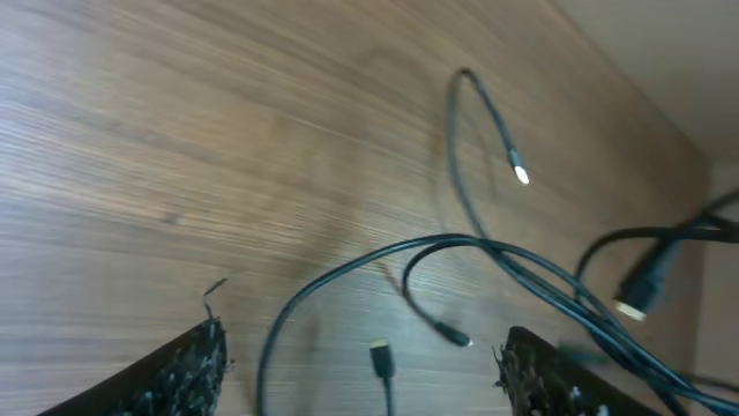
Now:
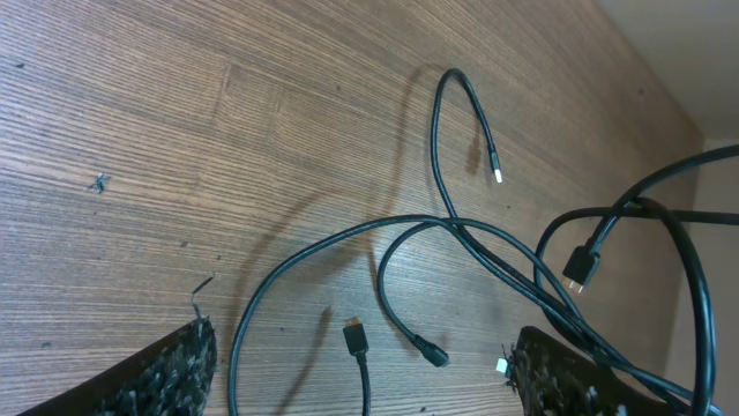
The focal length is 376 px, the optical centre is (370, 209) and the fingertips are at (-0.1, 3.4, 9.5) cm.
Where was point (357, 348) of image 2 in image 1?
[385, 370]
